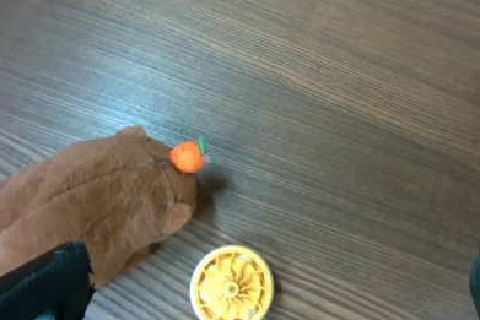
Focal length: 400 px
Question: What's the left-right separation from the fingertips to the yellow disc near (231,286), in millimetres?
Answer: 31 mm left

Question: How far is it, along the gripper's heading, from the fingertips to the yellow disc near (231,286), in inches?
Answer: Around 4.1 in

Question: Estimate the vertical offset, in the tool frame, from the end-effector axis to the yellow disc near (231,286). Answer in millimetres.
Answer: 126 mm down

